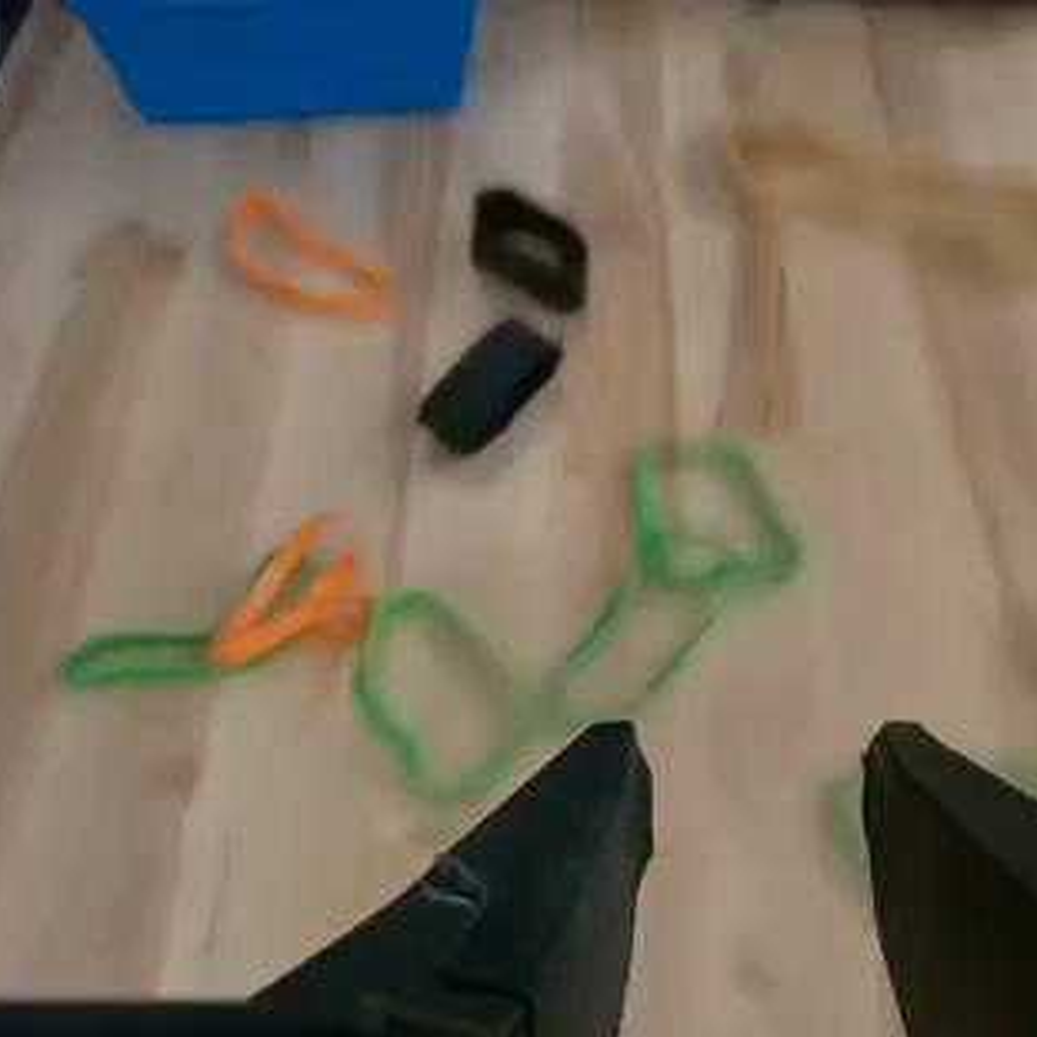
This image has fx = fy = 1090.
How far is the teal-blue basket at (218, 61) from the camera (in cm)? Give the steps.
Physical size ≈ 13.2 cm
Edge pixels: (108, 61), (465, 61)
Size in the image = 465 − 108 = 357 px
Depth = focal length × physical size ÷ size in the image = 1090 × 13.2 ÷ 357 = 40.3 cm
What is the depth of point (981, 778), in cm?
9.1
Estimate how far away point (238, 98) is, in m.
0.42
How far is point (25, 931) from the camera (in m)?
0.26
